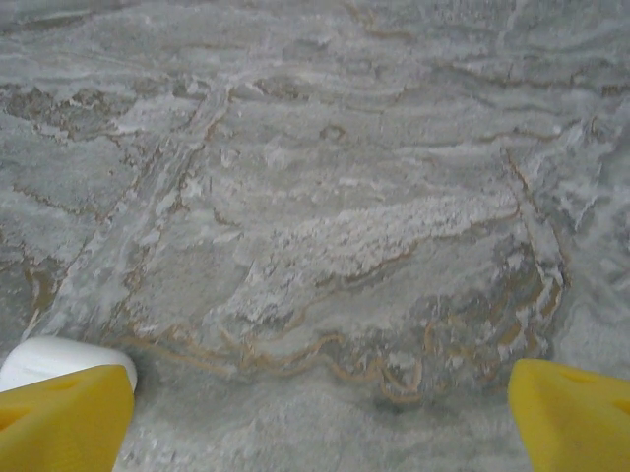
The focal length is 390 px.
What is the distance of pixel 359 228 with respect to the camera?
197mm

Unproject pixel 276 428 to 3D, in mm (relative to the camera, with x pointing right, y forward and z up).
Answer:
(-17, 160, -80)

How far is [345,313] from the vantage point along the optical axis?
17.8 cm

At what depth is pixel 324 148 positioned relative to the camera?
222 mm

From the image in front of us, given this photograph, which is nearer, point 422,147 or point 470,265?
point 470,265

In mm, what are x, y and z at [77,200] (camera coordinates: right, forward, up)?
(-141, 225, 22)

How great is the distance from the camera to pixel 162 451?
0.526 ft

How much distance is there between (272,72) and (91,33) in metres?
0.16

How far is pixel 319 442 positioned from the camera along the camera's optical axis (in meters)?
0.16

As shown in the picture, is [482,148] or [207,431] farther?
[482,148]

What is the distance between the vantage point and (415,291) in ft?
0.59

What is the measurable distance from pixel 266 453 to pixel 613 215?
0.20 metres

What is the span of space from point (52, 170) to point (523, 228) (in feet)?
0.90

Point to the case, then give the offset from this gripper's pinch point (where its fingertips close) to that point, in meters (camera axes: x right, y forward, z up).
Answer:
[53,352], offset (-0.115, 0.071, -0.015)

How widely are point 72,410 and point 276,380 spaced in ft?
0.34

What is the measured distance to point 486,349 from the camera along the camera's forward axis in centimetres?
16.5

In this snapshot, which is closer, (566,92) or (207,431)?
(207,431)

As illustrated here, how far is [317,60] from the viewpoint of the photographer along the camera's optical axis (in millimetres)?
256
